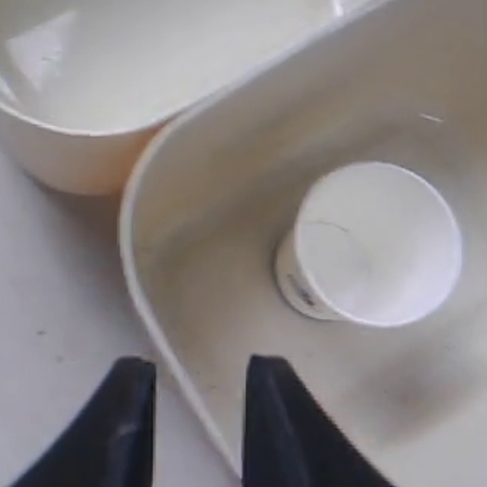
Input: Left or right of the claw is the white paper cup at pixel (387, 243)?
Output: right
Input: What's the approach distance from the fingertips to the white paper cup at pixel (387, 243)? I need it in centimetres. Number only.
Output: 20.9
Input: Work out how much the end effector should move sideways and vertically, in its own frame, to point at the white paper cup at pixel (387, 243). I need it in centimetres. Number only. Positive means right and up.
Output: (8.5, -5.9)
